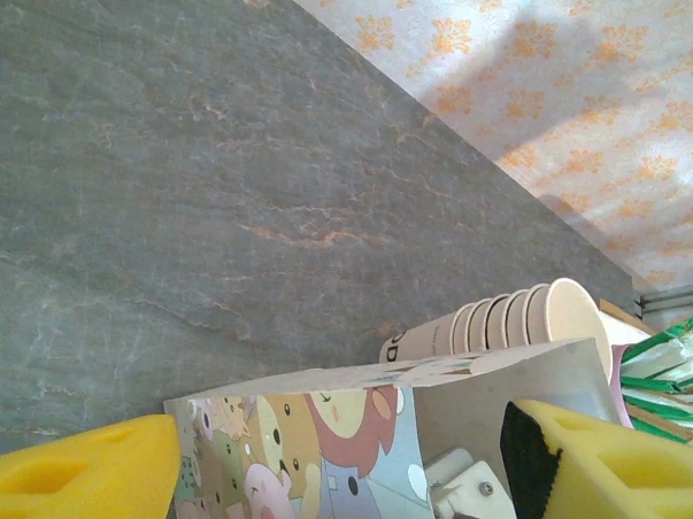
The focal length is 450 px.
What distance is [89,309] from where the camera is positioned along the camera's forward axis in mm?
326

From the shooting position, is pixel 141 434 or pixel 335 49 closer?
pixel 141 434

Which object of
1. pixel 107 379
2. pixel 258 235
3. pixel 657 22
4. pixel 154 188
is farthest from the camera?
pixel 657 22

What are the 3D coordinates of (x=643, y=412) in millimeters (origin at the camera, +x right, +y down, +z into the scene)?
(268, 139, 414)

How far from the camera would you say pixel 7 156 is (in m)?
0.322

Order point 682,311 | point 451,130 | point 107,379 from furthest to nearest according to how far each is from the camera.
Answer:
point 682,311 → point 451,130 → point 107,379

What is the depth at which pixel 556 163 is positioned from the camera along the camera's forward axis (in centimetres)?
68.8

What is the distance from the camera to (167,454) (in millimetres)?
88

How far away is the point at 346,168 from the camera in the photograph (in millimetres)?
521

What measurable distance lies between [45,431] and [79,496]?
0.294m

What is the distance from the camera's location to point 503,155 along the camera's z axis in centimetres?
69.8

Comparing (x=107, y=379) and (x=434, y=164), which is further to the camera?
(x=434, y=164)

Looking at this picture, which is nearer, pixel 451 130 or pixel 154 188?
pixel 154 188

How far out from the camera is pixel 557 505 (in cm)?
7.2

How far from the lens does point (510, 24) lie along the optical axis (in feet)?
1.726

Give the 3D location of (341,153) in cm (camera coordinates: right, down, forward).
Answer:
(-0.5, -12.3, 52.4)

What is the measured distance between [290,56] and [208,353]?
35.0 centimetres

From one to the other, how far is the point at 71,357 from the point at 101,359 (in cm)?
1.9

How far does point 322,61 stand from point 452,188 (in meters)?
0.241

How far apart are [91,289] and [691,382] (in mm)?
553

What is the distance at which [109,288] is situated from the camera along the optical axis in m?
0.338

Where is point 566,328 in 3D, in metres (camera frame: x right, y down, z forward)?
(0.160, 0.051, 0.332)

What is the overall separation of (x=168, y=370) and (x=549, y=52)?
547 mm
